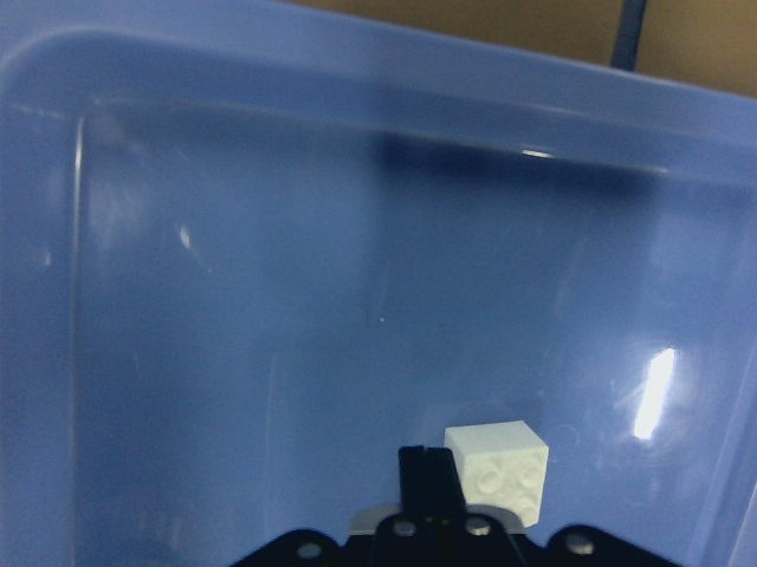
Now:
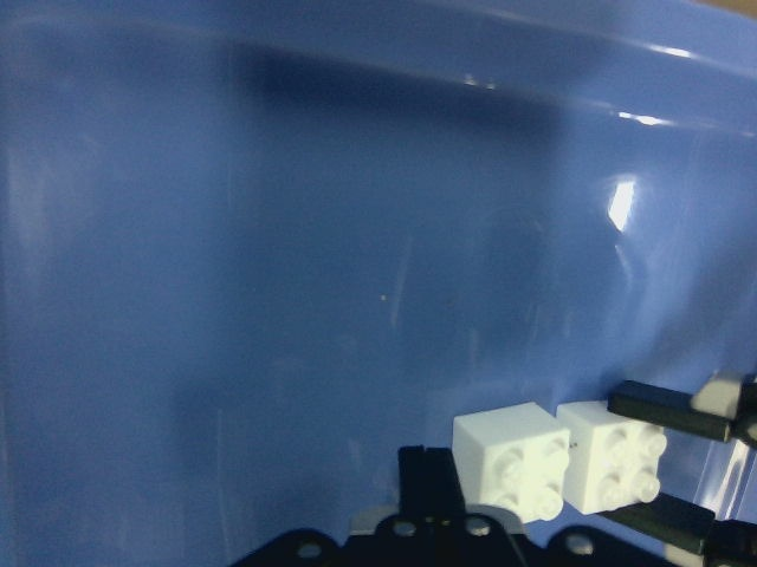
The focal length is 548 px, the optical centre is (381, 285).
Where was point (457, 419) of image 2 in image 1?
[448, 430]
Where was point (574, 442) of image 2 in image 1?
[552, 458]
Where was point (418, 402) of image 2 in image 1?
[412, 412]
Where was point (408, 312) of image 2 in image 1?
[404, 333]
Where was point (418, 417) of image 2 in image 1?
[412, 426]
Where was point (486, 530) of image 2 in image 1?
on the gripper
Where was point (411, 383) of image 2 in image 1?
[405, 395]
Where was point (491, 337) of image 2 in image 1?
[481, 359]
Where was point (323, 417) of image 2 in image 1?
[326, 420]
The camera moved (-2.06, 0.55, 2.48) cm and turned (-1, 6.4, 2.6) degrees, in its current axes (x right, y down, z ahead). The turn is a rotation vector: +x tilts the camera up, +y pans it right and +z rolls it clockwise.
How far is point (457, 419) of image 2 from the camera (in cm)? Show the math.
Same point in image 1: (448, 430)
Lens distortion: small
Without the rotation = (448, 430) rotated by (1, -6.4, -2.6) degrees = (393, 417)
Shift in x = 393 - 457 = -64 px
Pixels from centre = 393 - 381 = 12 px
Depth = (focal length * move right - pixels from centre * move ahead) / shift = (548 * (-2.06) - 12 * 2.48) / (-64) = (-1128.88 - 29.76) / (-64) = -1158.64 / (-64) = 18.1 cm
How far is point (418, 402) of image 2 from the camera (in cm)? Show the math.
Same point in image 1: (412, 412)
Lens distortion: small
Without the rotation = (412, 412) rotated by (1, -6.4, -2.6) degrees = (356, 402)
Shift in x = 356 - 418 = -62 px
Pixels from centre = 356 - 381 = -25 px
Depth = (focal length * move right - pixels from centre * move ahead) / shift = (548 * (-2.06) - (-25) * 2.48) / (-62) = (-1128.88 - (-62)) / (-62) = -1066.88 / (-62) = 17.2 cm
